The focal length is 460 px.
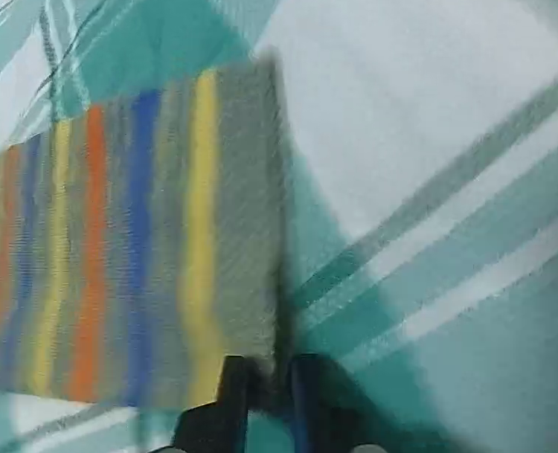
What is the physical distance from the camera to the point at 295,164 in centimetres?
11.7

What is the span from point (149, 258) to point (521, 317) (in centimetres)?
10.7

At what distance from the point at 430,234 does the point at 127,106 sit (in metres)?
0.118

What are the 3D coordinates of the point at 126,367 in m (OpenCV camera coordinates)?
(-0.049, 0.045, 0.137)

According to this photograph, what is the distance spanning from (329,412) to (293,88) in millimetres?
82

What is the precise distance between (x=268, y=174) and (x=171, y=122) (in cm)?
4.5

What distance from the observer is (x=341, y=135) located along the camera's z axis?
0.110 metres

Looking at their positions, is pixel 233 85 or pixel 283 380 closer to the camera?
pixel 283 380

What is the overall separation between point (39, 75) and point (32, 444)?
18.4 centimetres

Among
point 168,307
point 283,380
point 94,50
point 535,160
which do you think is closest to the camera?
point 535,160

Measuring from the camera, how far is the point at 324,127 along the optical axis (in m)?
0.112

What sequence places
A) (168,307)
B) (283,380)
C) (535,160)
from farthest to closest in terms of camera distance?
(168,307), (283,380), (535,160)

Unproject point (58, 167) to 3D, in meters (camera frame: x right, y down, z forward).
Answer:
(-0.093, -0.026, 0.177)

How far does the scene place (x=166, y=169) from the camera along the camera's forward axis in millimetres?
143

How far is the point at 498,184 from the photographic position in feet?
0.298

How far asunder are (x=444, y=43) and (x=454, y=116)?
0.063ft

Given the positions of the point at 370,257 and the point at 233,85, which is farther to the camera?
the point at 233,85

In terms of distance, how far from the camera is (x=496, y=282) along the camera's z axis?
8.9 cm

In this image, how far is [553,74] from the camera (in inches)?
3.32

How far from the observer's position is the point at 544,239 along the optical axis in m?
0.085

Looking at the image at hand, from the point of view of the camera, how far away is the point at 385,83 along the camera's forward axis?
105 millimetres

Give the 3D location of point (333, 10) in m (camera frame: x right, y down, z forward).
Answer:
(0.015, -0.059, 0.115)

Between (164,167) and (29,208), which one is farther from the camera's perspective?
(29,208)
